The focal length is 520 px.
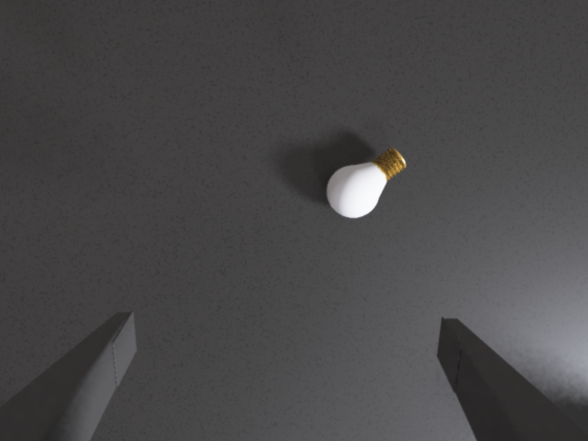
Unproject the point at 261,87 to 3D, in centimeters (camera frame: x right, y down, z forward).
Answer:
(-1.8, -7.3, 28.7)

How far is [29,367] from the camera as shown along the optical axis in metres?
0.277

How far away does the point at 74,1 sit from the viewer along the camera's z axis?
278 mm

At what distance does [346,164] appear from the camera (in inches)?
11.48

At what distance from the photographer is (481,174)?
29.8 cm

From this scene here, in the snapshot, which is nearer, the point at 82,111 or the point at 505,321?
the point at 82,111

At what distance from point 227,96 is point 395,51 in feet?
0.322

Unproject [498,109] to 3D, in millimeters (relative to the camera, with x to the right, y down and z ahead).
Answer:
(117, -64, 299)

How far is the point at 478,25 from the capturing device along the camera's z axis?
0.298 metres

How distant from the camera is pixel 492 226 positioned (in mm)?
299

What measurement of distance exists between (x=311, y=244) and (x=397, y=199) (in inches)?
2.18

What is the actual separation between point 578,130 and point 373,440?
21.4cm

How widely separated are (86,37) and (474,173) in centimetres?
22.7

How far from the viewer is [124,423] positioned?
0.924 feet

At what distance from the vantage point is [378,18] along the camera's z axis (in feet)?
0.961

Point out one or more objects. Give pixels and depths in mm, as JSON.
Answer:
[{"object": "bulb", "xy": [362, 184], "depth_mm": 265}]
